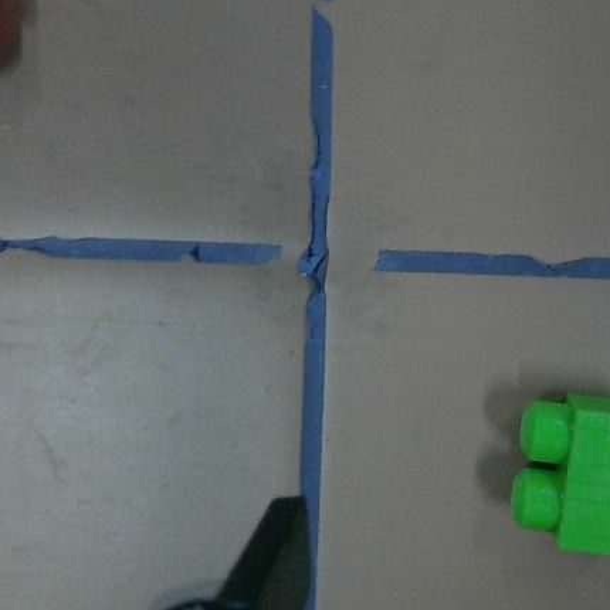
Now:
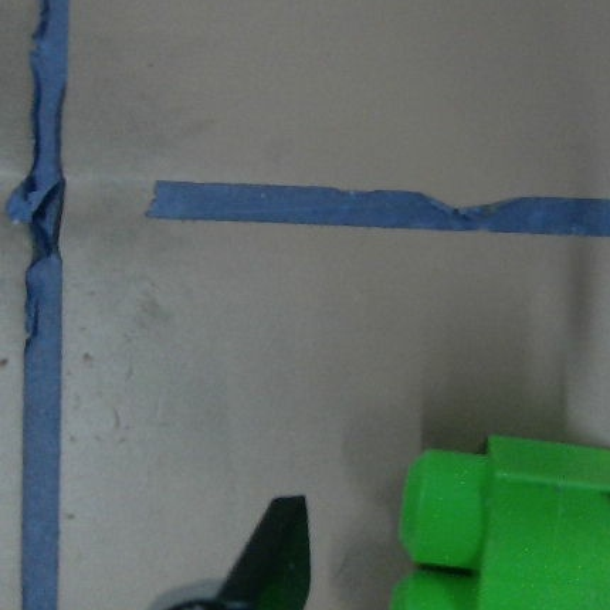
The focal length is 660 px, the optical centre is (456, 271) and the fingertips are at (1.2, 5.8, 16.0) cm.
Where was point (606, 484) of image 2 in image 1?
out of view
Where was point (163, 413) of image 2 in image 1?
[381, 381]
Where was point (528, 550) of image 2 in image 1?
[593, 451]
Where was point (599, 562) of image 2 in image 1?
out of view
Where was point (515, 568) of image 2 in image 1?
[586, 461]
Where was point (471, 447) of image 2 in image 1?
[557, 400]
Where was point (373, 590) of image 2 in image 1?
[500, 481]
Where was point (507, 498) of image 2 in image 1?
[582, 424]
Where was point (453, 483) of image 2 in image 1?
[553, 416]
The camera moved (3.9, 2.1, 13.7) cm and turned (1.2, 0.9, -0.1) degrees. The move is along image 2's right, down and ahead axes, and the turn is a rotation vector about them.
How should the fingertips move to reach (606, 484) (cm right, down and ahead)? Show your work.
Same point in image 1: out of view, so can't triangulate
Depth ~ 15.2 cm
Right of the camera = (x - centre x) * depth / focal length = (606 - 456) * 15.2 / 660 = 3.5 cm
Down from the camera = (y - centre y) * depth / focal length = (484 - 271) * 15.2 / 660 = 4.9 cm
Offset = (right, down, depth) - fingertips = (3.5, 4.9, 15.2) - (1.2, 5.8, 16.0) = (2.3, -0.9, -0.8) cm
Between the fingers? maybe
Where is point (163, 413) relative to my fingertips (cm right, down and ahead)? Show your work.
Same point in image 1: (381, 381)
Lens distortion: small
Without the rotation = (381, 381) rotated by (-1.2, -0.9, 0.1) degrees = (370, 395)
Shift in x = 370 - 163 = 207 px
Pixels from centre = 370 - 456 = -86 px
Depth = (focal length * move right - pixels from centre * move ahead) / shift = (660 * 3.9 - (-86) * 13.7) / 207 = (2574 - (-1178.2)) / 207 = 3752.2 / 207 = 18.1 cm
Right of the camera = (x - centre x) * depth / focal length = (163 - 456) * 18.1 / 660 = -8.0 cm
Down from the camera = (y - centre y) * depth / focal length = (413 - 271) * 18.1 / 660 = 3.9 cm
Offset = (right, down, depth) - fingertips = (-8.0, 3.9, 18.1) - (1.2, 5.8, 16.0) = (-9.2, -1.9, 2.1) cm
Between the fingers? no
